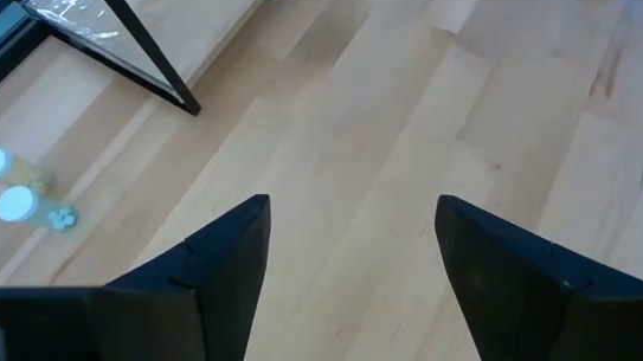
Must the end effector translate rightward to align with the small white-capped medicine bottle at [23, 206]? No
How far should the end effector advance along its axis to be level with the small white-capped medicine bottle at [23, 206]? 154 mm forward.
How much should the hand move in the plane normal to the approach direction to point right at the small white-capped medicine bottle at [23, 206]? 230 mm left and 80 mm down.
